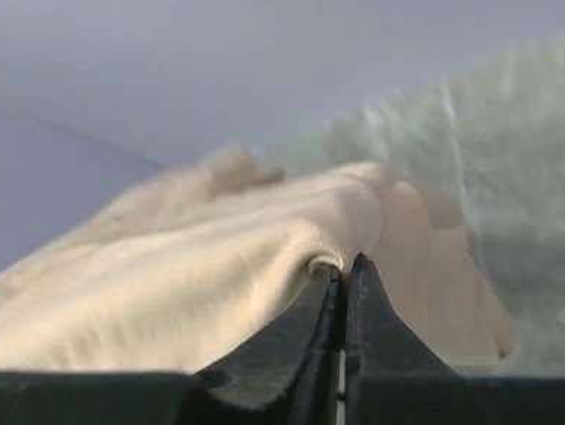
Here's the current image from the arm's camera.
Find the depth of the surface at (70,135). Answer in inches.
About 38.4 inches from the camera.
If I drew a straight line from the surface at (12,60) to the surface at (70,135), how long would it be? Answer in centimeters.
22.0 centimeters or so.
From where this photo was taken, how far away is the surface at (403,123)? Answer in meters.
Somewhere near 0.678 meters.
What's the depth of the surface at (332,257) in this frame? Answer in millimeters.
About 155 millimeters.
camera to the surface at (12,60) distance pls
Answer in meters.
0.766 meters, roughly.
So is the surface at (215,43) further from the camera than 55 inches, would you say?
Nope.
